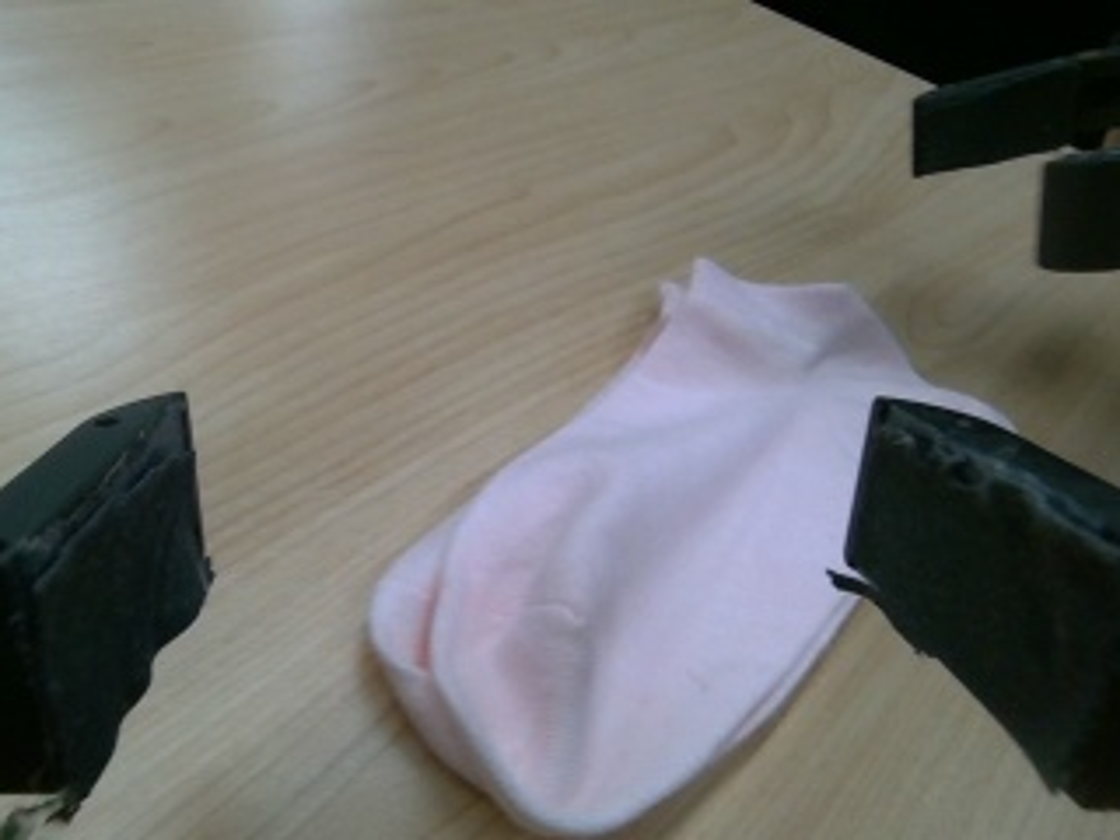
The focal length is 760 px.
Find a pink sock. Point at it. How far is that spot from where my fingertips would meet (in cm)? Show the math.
Where the fingertips would meet: at (513, 470), depth ≈ 11.4 cm
Pink sock: at (603, 621), depth ≈ 14.5 cm
Forward = object depth - fingertip depth = 14.5 - 11.4 = 3.1 cm
Right of the fingertips ≈ 2.0 cm
Down from the fingertips ≈ 3.1 cm
Distance = √(forward² + right² + down²) = √(3.1² + 2.0² + 3.1²) = 4.8 cm
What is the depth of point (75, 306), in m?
0.20
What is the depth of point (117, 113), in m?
0.26
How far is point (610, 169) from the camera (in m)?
0.30
